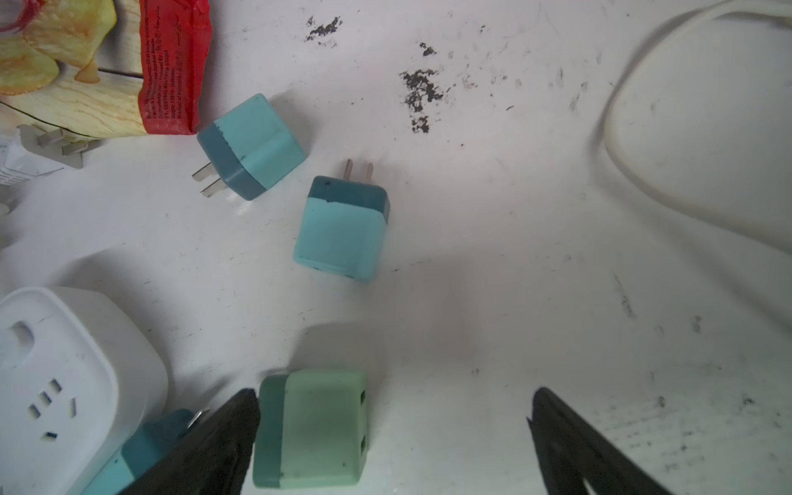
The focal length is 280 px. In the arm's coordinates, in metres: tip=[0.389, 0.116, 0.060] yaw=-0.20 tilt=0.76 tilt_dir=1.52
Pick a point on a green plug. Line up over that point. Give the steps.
Green plug: at (310, 428)
Where the gripper would land: (405, 377)
Offset right in the picture ~ -0.038 m
Offset up in the picture ~ -0.016 m
Picture right, in the arm's axes = (cos(yaw), sin(yaw)) = (cos(-0.20), sin(-0.20)) = (0.980, -0.199)
Picture up, in the arm's axes = (-sin(yaw), cos(yaw)) = (0.199, 0.980)
Move = offset right * picture right + offset up * picture up = -0.038 * (0.980, -0.199) + (-0.016) * (0.199, 0.980) = (-0.040, -0.008) m
New position = tip + move = (0.389, 0.116) + (-0.040, -0.008) = (0.349, 0.108) m
Length of the move = sqrt((-0.040)**2 + (-0.008)**2) = 0.041 m
Already lined up (within 0.02 m)? 0.041 >= 0.02, so no
